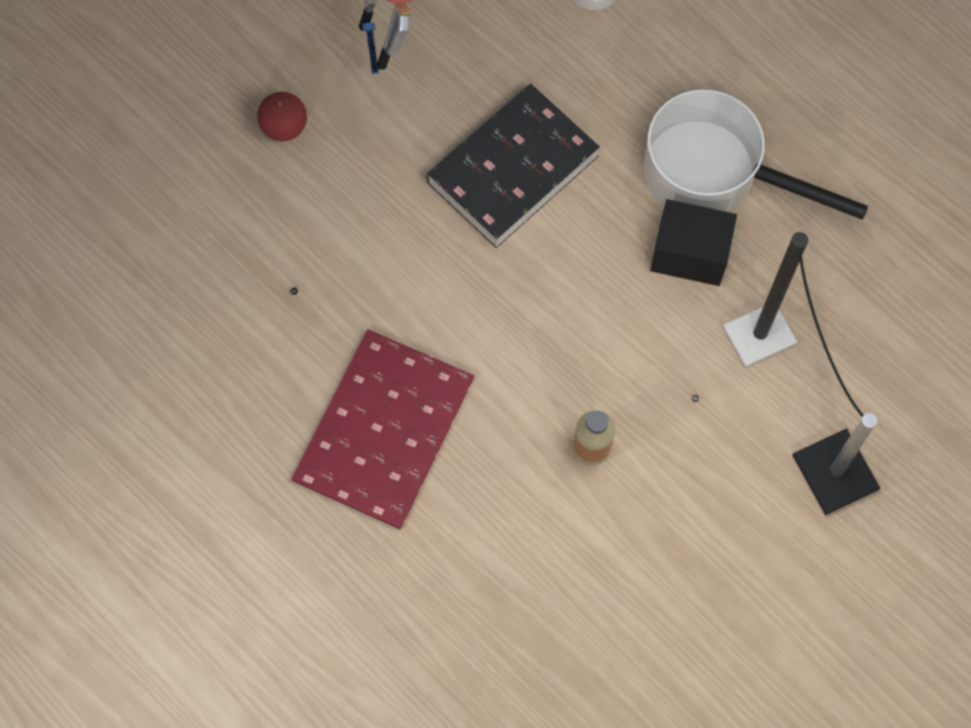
(1) Checking: how far is the bottle at <594, 437> from my camera right now? No need to be exact. Don't use digits.
Solution: Two hundred sixty-seven centimetres
(2) What's the depth to the box at <693, 243>? No need to be exact. Don't use digits.
Solution: Two hundred seventy-eight centimetres
(3) Report the depth value at the book at <513, 165>. No need to be exact. Don't use digits.
Solution: Two hundred eighty-eight centimetres
(4) Checking: how far is the box at <693, 243> from the book at <513, 165>? No need to be exact. Don't use digits.
Solution: Thirty centimetres
(5) Depth of the spot at <408, 359> from the viewer? No need to be exact. Don't use digits.
Solution: Two hundred eighty centimetres
(6) Work out how far the spot at <410, 464> is from the bottle at <594, 437>. No need to be exact. Don't use digits.
Solution: Twenty-seven centimetres
